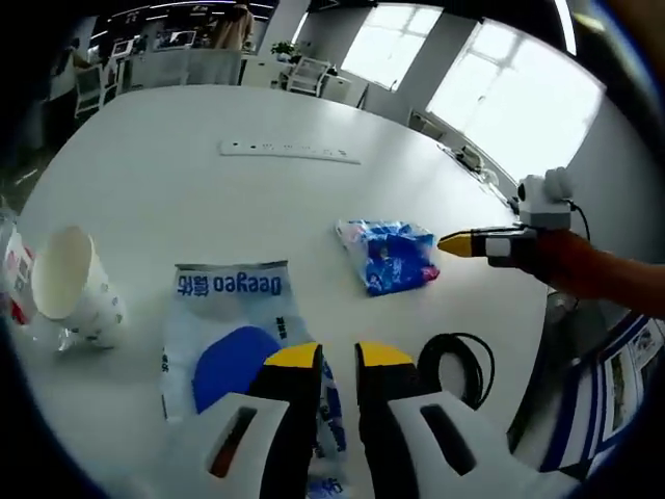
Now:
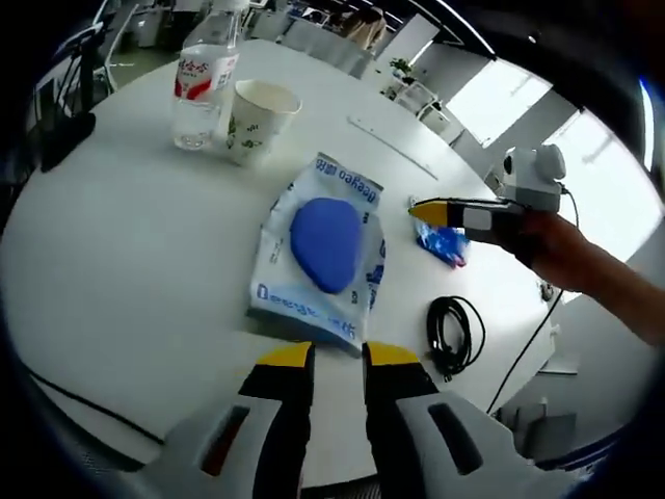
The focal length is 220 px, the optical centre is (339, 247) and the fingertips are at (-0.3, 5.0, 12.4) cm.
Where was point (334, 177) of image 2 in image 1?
[209, 295]
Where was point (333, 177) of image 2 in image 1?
[208, 296]
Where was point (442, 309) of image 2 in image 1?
[437, 353]
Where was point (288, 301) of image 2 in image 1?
out of view
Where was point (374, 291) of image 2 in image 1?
[339, 428]
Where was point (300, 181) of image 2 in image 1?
[171, 341]
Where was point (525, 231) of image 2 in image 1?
[541, 252]
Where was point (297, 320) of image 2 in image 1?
out of view
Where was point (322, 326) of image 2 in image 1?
out of view
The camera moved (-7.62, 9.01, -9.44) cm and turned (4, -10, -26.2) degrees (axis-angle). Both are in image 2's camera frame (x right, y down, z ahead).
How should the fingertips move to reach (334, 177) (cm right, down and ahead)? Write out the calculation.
In image 1: (209, 295)
Lens distortion: too large to triangulate
Depth ≈ 25.7 cm
Right of the camera ≈ -0.6 cm
Down from the camera ≈ -8.5 cm
From the fingertips = (right, down, depth) − fingertips = (-0.6, -8.5, 25.7) − (-0.3, 5.0, 12.4) = (-0.3, -13.5, 13.3) cm
Would the fingertips close on that exact spot? no
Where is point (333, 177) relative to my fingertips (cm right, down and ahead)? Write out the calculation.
In image 1: (208, 296)
Lens distortion: too large to triangulate
Depth ≈ 25.7 cm
Right of the camera ≈ -0.8 cm
Down from the camera ≈ -8.5 cm
From the fingertips = (right, down, depth) − fingertips = (-0.8, -8.5, 25.7) − (-0.3, 5.0, 12.4) = (-0.5, -13.5, 13.3) cm
Would the fingertips close on that exact spot? no
